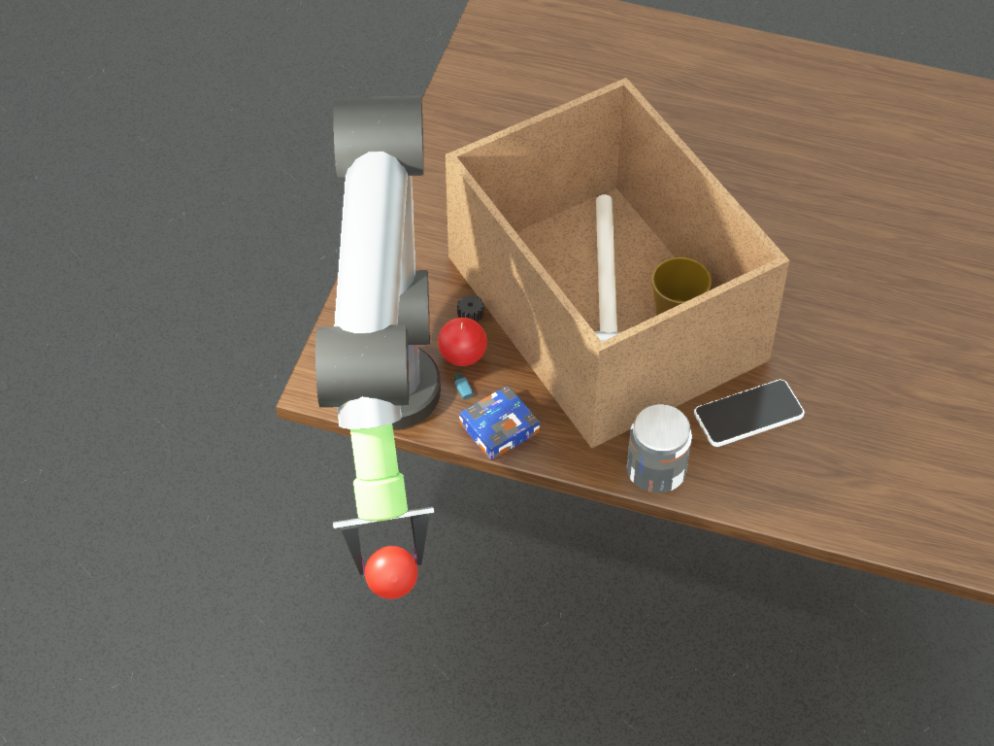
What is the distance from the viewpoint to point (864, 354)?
2.627 m

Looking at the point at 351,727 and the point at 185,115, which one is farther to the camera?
the point at 185,115

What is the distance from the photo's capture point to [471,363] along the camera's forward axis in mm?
2590

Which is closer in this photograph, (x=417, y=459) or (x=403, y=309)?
(x=403, y=309)

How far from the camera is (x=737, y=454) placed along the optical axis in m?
2.524

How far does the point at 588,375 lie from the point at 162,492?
1108mm

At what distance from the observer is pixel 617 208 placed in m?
2.789

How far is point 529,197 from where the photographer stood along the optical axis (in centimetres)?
271.6

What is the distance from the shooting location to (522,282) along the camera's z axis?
2497mm

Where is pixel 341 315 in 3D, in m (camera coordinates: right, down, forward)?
(-0.190, -0.070, 2.237)

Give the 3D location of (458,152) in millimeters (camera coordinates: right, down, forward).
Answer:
(-53, -308, 2562)

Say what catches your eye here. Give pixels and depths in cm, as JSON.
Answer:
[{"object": "box", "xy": [499, 423], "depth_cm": 252.0}, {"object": "gear", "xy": [470, 308], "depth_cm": 265.1}]

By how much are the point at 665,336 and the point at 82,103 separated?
1.847 meters

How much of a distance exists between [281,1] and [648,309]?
1.667 meters

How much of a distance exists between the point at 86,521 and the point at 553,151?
1128mm

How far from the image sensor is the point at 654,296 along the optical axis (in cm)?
261.4

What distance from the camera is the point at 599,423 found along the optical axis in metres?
2.489

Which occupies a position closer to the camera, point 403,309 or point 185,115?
point 403,309
